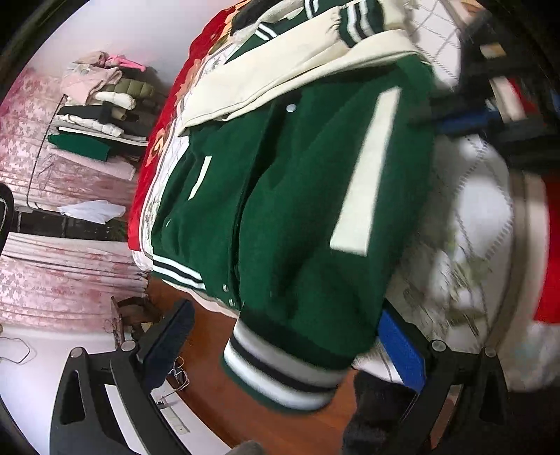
pixel column 154, row 237/pixel column 267, row 113 closer to camera	Pixel column 267, row 113.
pixel column 238, row 125 distance from lens	33.3 centimeters.
measured depth of pixel column 198, row 380	122.1 centimeters.
pixel column 118, row 102 distance from lens	106.7 centimeters.
closer one (pixel column 188, row 85, pixel column 106, row 295)	Pixel column 188, row 85.
pixel column 188, row 85 → pixel column 106, row 295 length	179.1 centimeters.
